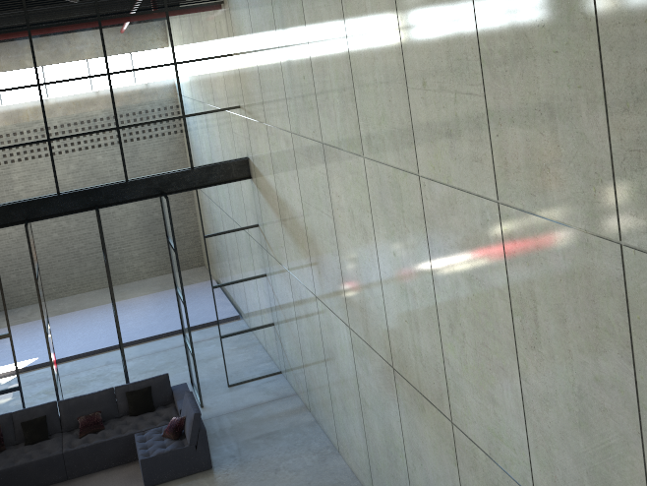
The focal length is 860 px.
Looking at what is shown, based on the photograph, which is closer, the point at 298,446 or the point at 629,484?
the point at 629,484

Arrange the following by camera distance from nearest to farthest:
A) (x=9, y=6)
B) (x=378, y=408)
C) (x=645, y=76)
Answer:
(x=645, y=76), (x=378, y=408), (x=9, y=6)

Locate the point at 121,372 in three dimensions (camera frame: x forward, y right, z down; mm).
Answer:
(16696, -3776, 2373)

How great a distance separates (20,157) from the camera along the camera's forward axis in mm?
13498

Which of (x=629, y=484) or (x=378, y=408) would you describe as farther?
(x=378, y=408)

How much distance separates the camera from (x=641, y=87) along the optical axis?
4381 mm

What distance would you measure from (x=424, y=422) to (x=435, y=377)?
775 millimetres

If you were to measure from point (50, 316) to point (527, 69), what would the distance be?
56.9ft

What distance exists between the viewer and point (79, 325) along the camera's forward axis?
63.8 feet

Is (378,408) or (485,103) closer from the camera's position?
(485,103)

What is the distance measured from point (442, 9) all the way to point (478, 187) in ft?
4.47

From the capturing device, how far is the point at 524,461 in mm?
6839

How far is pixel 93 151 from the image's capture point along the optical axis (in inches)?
544

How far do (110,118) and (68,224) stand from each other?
855 centimetres

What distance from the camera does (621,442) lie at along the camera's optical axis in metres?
5.44

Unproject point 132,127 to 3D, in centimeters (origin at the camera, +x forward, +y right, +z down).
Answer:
(1391, -311, -187)

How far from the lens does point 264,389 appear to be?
15.0m

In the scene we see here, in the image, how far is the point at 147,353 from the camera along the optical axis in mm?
17440

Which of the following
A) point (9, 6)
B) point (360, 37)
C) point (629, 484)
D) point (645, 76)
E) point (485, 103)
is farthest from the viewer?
point (9, 6)

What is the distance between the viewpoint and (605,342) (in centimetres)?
534

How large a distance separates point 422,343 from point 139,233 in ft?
49.2

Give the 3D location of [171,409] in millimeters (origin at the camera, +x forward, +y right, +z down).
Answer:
(13724, -2319, 2501)

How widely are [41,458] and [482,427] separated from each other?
25.3ft
